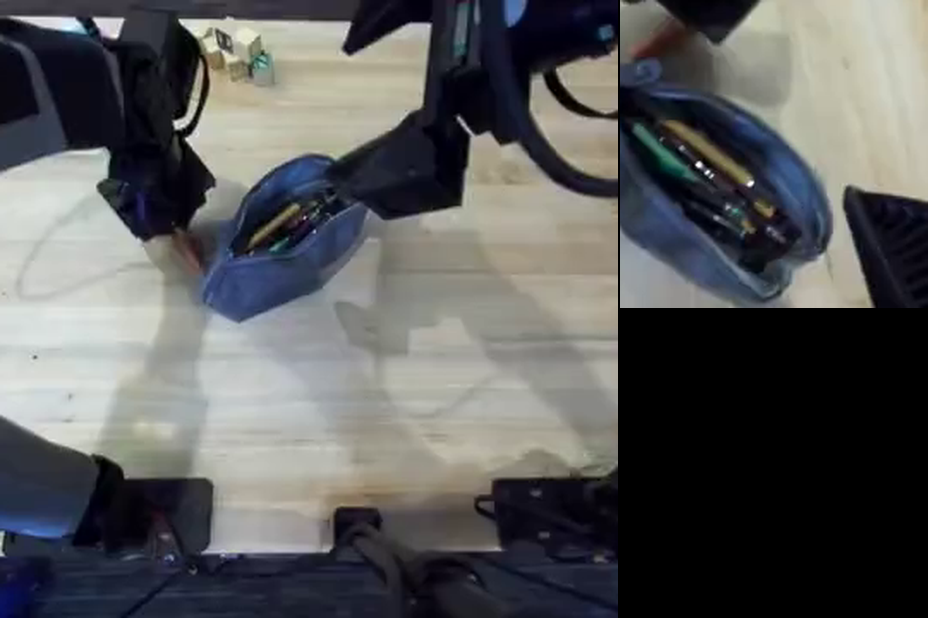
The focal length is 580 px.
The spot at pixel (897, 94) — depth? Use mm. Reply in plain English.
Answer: The image puts the spot at pixel (897, 94) at a depth of 537 millimeters.
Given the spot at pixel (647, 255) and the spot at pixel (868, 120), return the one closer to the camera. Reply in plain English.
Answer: Between the spot at pixel (647, 255) and the spot at pixel (868, 120), the one more in the foreground is the spot at pixel (647, 255).
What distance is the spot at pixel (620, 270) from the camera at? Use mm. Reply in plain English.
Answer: Measured from the camera, the spot at pixel (620, 270) is 438 millimeters away.
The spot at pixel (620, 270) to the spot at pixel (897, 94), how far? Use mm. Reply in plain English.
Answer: The actual distance between the spot at pixel (620, 270) and the spot at pixel (897, 94) is close to 288 millimeters.
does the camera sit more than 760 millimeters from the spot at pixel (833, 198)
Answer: no
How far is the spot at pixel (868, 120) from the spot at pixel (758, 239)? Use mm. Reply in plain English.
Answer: The spot at pixel (868, 120) and the spot at pixel (758, 239) sit about 159 millimeters from each other.
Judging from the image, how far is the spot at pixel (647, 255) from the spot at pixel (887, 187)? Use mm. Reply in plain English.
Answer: From the spot at pixel (647, 255) to the spot at pixel (887, 187) it is 214 millimeters.
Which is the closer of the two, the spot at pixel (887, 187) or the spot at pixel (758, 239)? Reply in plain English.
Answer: Checking the spot at pixel (887, 187) against the spot at pixel (758, 239), the one with less depth is the spot at pixel (758, 239).
